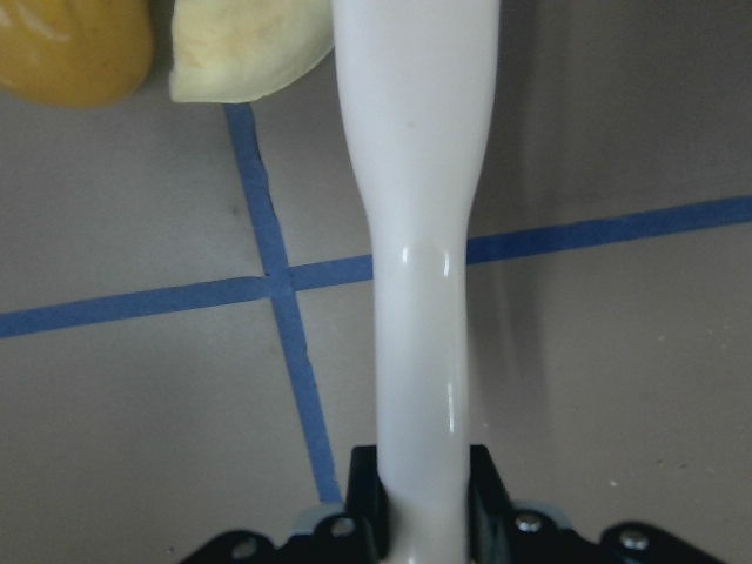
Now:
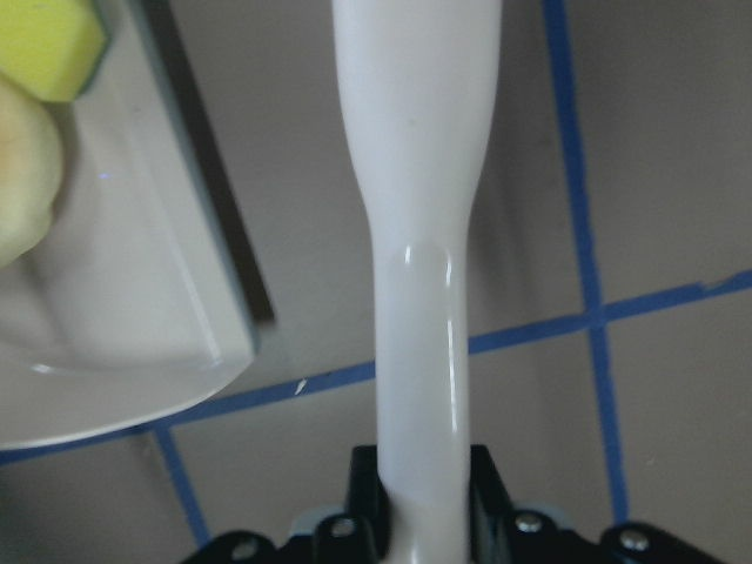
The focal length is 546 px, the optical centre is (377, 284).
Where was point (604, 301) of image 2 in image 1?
[287, 263]
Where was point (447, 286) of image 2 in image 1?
moved
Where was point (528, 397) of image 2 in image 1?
[198, 383]
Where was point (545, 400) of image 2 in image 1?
[221, 388]
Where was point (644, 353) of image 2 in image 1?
[346, 337]
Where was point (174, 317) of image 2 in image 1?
out of view
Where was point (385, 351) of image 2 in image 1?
moved
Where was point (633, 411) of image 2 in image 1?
[338, 412]
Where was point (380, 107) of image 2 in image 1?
moved
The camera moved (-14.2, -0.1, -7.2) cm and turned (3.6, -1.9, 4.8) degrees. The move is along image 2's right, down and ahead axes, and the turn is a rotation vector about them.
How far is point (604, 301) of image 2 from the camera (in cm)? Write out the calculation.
Same point in image 1: (287, 263)
Lens distortion: small
Corrected for the turn = (287, 263) rotated by (-3.6, 1.9, -4.8) degrees = (305, 304)
Disparity in x = 305 - 604 = -299 px
Pixels from centre = 305 - 377 = -72 px
Depth = (focal length * move right - pixels from centre * move ahead) / disparity = (546 * (-14.2) - (-72) * (-7.2)) / (-299) = (-7753.2 - 518.4) / (-299) = -8271.6 / (-299) = 27.7 cm
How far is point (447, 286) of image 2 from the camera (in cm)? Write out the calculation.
Same point in image 1: it moved, so can't triangulate
Estimated depth: about 12.7 cm
